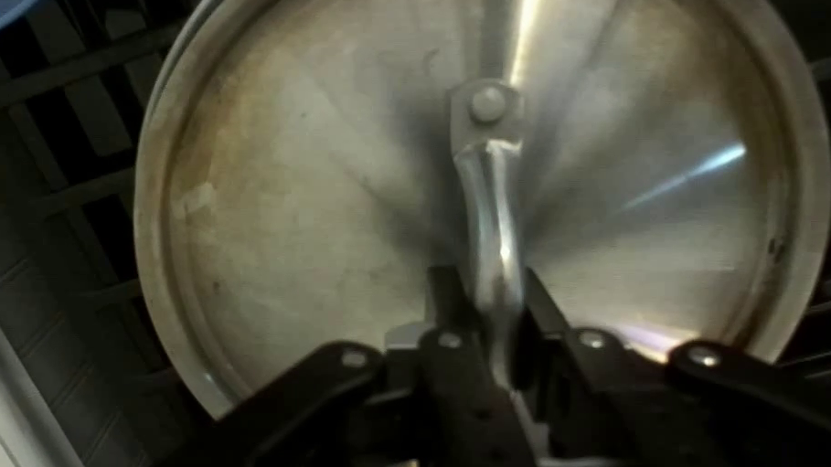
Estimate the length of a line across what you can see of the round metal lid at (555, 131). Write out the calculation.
Actual span ≈ 17.6 cm
Edges: (138, 173), (818, 105)
Span in the image = √((818 - 138)² + (173 - 105)²) = 683 px
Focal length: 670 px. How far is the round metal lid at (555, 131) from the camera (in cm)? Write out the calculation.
Depth = focal length · actual span / span in the image = 670 · 17.6 / 683 = 17.3 cm
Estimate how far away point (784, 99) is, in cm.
16.7
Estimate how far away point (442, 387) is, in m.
0.11
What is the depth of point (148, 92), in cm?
29.6
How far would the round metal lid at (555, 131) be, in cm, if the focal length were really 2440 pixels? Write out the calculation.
Depth = focal length · actual span / span in the image = 2440 · 17.6 / 683 = 62.9 cm
